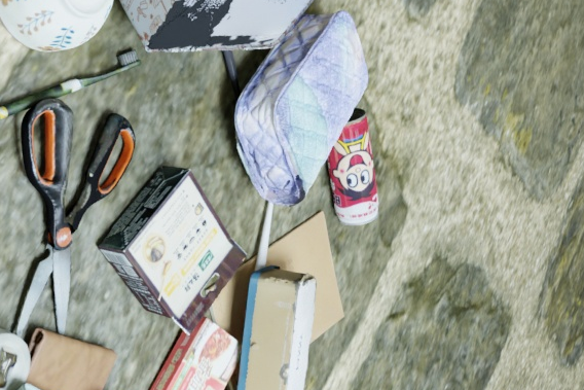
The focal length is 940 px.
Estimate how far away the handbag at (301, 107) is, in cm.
101.5
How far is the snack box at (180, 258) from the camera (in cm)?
94.3
